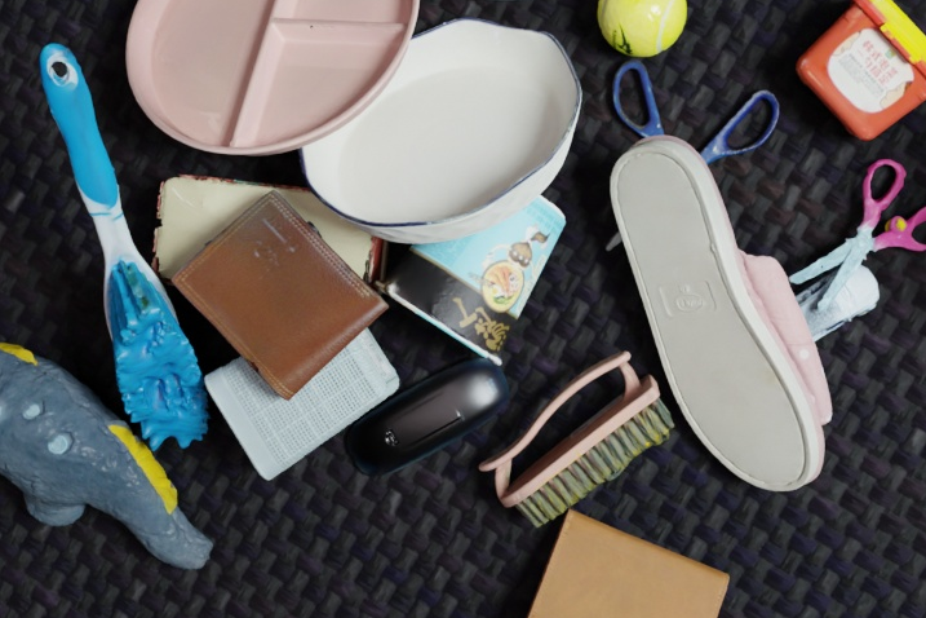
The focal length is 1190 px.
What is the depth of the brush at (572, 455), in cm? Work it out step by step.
Opposite edges: (498, 499), (656, 382)
Real span parallel to the image plane ≈ 14.6 cm
Span in pixels = sqrt((656 - 498)^2 + (499 - 382)^2) = 197 px
Distance = focal length * real span / span in pixels = 1190 * 14.6 / 197 = 88.2 cm
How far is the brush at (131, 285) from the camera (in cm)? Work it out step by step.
Opposite edges: (46, 44), (182, 446)
Real span parallel to the image plane ≈ 29.7 cm
Span in pixels = sqrt((182 - 46)^2 + (446 - 44)^2) = 424 px
Distance = focal length * real span / span in pixels = 1190 * 29.7 / 424 = 83.4 cm
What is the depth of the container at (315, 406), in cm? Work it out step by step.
Opposite edges: (233, 433), (379, 344)
Real span parallel to the image plane ≈ 12.9 cm
Span in pixels = sqrt((379 - 233)^2 + (433 - 344)^2) = 171 px
Distance = focal length * real span / span in pixels = 1190 * 12.9 / 171 = 89.8 cm
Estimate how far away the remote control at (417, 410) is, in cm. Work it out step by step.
Opposite edges: (352, 458), (504, 374)
Real span parallel to the image plane ≈ 13.4 cm
Span in pixels = sqrt((504 - 352)^2 + (458 - 374)^2) = 174 px
Distance = focal length * real span / span in pixels = 1190 * 13.4 / 174 = 91.6 cm
